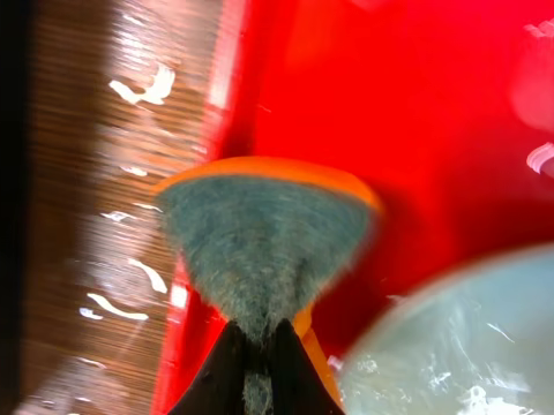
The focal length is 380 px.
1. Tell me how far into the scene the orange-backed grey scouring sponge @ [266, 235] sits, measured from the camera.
approx. 10.2 centimeters
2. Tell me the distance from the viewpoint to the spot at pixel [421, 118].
approx. 12.4 centimeters
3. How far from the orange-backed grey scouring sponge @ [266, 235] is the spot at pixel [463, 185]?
approx. 7.2 centimeters
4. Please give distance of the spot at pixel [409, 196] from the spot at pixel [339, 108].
approx. 3.8 centimeters
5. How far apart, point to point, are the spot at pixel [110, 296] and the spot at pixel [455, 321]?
approx. 13.5 centimeters
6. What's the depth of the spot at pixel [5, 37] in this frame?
approx. 12.9 centimeters
